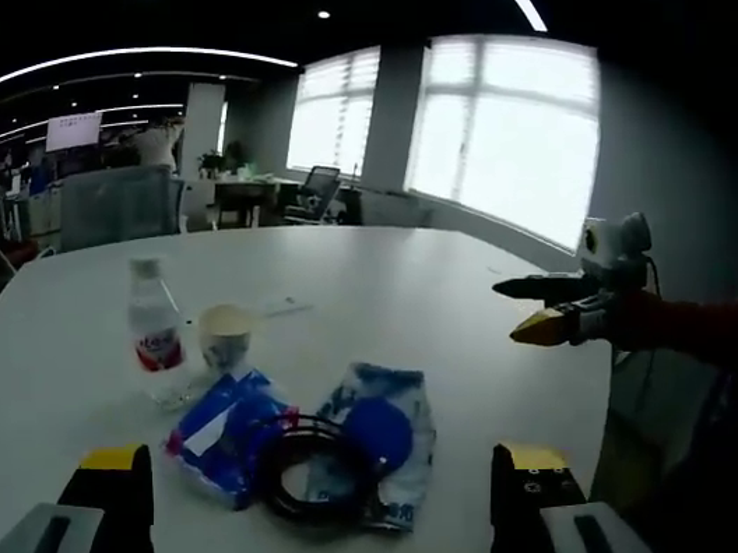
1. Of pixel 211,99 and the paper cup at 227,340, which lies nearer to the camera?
paper cup at 227,340
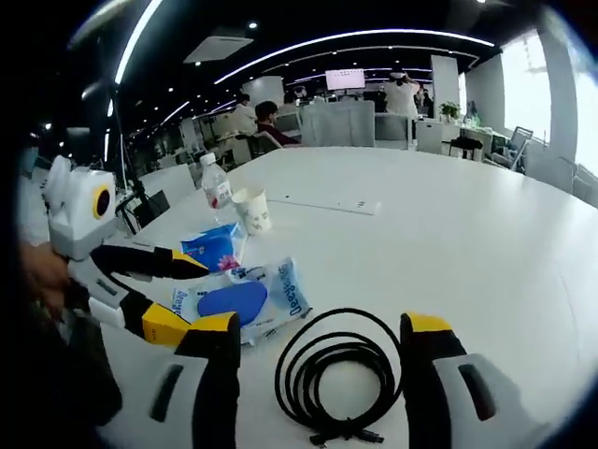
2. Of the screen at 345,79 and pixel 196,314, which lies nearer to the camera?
pixel 196,314
